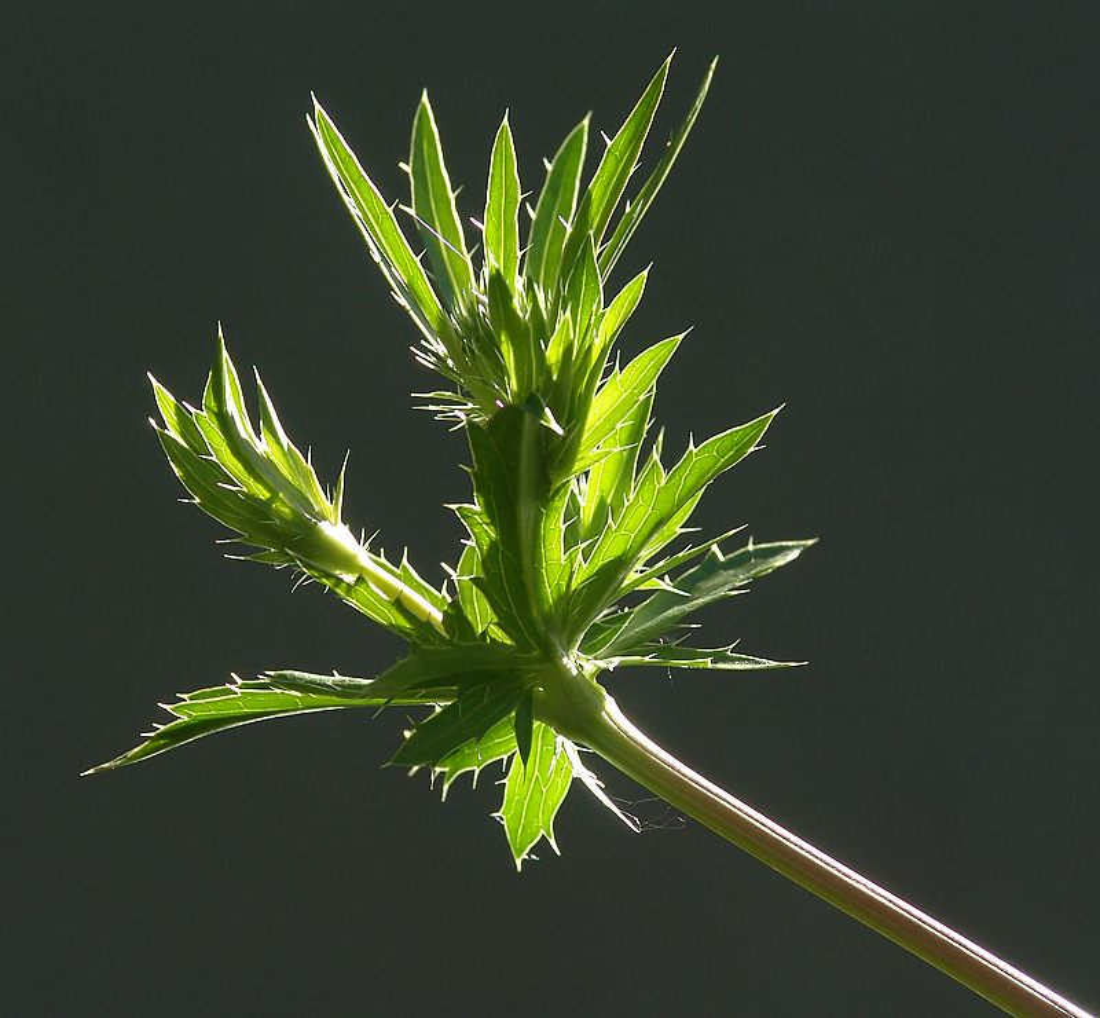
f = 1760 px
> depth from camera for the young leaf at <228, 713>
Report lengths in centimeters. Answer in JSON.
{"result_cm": 19.3}
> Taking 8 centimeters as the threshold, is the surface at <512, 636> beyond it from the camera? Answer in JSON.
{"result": true}
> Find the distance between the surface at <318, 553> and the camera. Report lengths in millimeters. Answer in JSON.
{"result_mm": 198}
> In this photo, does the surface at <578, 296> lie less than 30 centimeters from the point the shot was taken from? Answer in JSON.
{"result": true}
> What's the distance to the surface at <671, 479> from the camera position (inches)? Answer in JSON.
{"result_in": 7.6}
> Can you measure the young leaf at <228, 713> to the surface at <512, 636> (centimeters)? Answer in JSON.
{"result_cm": 3.3}
